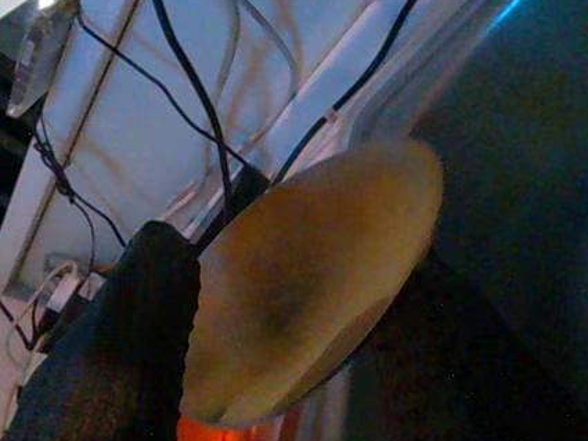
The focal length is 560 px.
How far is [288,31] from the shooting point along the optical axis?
0.438 meters

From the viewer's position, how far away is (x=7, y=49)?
0.553 m

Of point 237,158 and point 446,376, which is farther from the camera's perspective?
point 237,158

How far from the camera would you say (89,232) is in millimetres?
680

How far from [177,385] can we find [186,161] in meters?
0.486

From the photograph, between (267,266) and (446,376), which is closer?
(446,376)

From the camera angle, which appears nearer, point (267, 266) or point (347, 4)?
point (267, 266)

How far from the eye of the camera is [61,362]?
0.063 m

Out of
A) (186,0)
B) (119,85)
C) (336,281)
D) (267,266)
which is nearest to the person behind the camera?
(336,281)

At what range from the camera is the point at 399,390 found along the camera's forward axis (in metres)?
0.078

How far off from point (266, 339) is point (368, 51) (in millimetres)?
360

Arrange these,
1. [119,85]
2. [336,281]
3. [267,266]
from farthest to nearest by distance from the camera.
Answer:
[119,85]
[267,266]
[336,281]

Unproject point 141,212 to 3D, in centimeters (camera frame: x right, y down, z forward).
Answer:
(-17.4, -1.0, 61.8)

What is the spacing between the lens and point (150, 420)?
0.200 feet

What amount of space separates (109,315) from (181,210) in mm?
536

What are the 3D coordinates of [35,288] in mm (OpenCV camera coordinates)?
(-399, 105, 821)

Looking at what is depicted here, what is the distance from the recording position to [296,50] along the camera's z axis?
1.476 feet

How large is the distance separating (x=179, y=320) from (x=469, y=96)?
11.33 inches

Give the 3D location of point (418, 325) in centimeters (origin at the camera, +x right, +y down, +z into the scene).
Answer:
(1.7, 1.5, 8.0)

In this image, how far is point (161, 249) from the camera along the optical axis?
0.088m

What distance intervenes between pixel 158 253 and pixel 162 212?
1.756ft

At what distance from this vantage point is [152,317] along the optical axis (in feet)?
0.235

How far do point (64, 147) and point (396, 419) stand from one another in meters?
0.556
